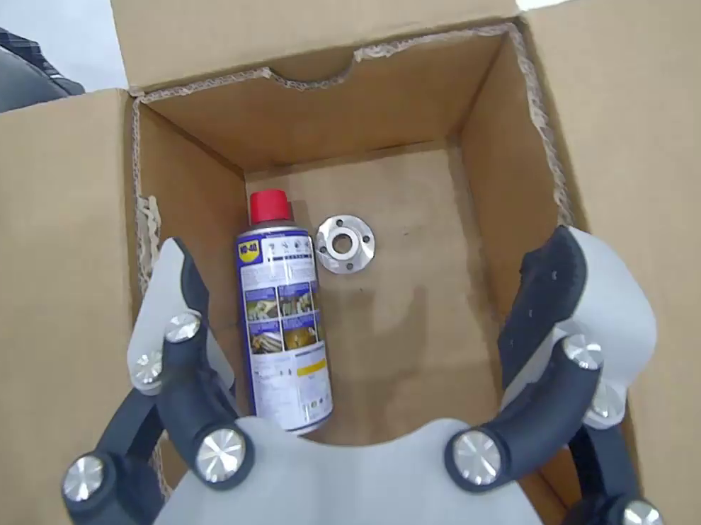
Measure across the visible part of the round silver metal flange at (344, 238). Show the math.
Actual size ≈ 5.5 cm
Opposite edges: (341, 215), (349, 273)
Size in pixels = sqrt((349 - 341)^2 + (273 - 215)^2) = 59 px
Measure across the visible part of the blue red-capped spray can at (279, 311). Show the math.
Actual size ≈ 5.8 cm
Opposite edges: (242, 316), (317, 307)
Size in pixels = sqrt((317 - 242)^2 + (316 - 307)^2) = 76 px
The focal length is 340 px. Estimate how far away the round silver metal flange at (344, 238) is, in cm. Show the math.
Depth = focal length * actual size / size in pixels = 340 * 5.5 / 59 = 31.7 cm
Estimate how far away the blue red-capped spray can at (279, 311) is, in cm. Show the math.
Depth = focal length * actual size / size in pixels = 340 * 5.8 / 76 = 25.9 cm
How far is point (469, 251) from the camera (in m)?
0.309
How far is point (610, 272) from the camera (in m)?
0.081
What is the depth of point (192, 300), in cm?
9.3
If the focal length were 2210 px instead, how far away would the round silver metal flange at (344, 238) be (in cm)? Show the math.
Depth = focal length * actual size / size in pixels = 2210 * 5.5 / 59 = 206.0 cm
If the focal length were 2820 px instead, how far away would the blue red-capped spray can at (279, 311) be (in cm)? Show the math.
Depth = focal length * actual size / size in pixels = 2820 * 5.8 / 76 = 215.2 cm
